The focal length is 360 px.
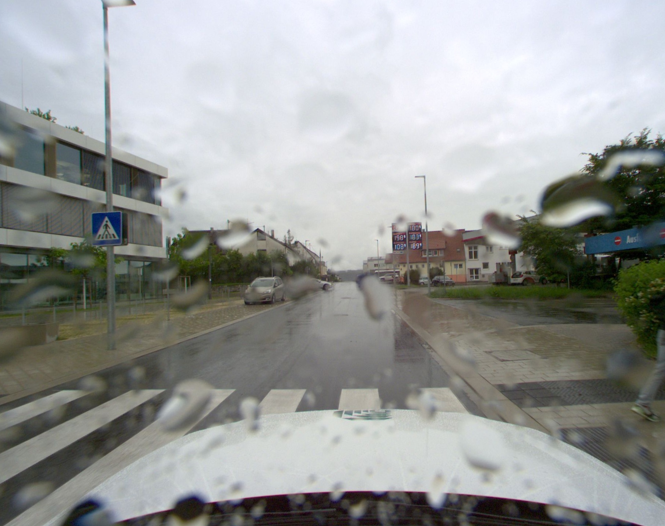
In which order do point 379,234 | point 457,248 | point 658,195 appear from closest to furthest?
point 658,195
point 379,234
point 457,248

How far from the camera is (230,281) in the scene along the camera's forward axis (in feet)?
184

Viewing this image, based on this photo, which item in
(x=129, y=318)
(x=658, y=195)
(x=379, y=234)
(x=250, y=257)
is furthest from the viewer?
(x=250, y=257)

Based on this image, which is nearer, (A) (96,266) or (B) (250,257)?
(A) (96,266)

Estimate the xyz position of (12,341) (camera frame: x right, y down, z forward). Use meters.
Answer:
(-7.61, 1.88, 9.06)

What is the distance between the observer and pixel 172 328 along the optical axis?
11.4 meters

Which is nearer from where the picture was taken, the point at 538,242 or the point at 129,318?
the point at 129,318

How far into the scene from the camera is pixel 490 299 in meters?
21.4

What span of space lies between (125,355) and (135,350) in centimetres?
58

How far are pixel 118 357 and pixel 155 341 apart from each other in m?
1.49

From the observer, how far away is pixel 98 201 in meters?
31.9

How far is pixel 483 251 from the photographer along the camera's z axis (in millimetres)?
60914

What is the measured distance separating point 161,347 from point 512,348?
24.8 ft

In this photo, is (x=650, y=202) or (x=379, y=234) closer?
(x=650, y=202)

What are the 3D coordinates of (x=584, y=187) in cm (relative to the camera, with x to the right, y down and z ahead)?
(1733, -508, 2348)

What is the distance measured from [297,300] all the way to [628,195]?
2263 centimetres

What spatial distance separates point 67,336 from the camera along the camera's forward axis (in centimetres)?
1054

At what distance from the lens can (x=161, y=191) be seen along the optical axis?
881 cm

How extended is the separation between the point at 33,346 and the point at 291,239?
69224 millimetres

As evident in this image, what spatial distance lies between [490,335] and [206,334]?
7.53 meters

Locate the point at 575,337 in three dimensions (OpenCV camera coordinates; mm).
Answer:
(5189, 1569, 7203)

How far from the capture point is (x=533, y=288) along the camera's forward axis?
21179 millimetres

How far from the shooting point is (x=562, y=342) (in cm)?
685
